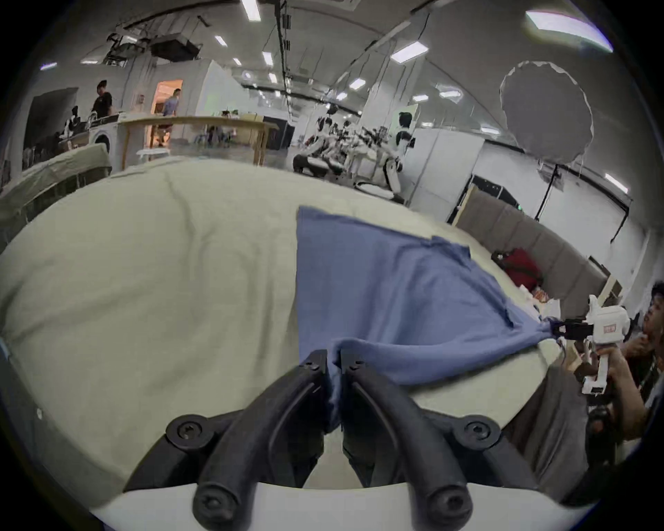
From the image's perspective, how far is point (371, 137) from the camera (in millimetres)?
2057

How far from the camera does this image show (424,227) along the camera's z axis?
0.805m

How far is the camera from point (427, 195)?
3.010 meters

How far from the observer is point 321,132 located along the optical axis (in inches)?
123.34

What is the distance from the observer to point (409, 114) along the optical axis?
2020 millimetres

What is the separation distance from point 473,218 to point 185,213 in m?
1.532

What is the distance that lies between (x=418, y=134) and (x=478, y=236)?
3.366 m

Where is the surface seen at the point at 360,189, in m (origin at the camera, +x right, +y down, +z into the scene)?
(0.391, -1.043, 2.533)

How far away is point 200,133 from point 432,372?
7461 mm

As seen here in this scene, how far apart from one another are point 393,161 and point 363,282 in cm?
266.3

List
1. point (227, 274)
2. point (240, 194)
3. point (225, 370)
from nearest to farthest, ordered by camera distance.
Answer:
point (225, 370) < point (227, 274) < point (240, 194)

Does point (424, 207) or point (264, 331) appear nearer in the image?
point (264, 331)

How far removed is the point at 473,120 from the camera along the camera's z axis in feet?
17.364

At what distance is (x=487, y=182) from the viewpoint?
3180 mm

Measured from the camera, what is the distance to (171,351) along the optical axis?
0.118 m

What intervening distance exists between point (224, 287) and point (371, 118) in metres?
6.343

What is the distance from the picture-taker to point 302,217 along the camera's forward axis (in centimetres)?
42.7

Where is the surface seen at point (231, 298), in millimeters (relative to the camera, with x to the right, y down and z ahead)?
(-106, 34, 189)

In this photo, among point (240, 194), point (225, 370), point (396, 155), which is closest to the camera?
point (225, 370)

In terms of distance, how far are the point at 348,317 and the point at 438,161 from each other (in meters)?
3.600

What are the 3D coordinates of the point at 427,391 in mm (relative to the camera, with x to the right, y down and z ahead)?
(90, 118, 147)

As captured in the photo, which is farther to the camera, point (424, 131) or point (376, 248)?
point (424, 131)

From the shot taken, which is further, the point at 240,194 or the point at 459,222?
the point at 459,222
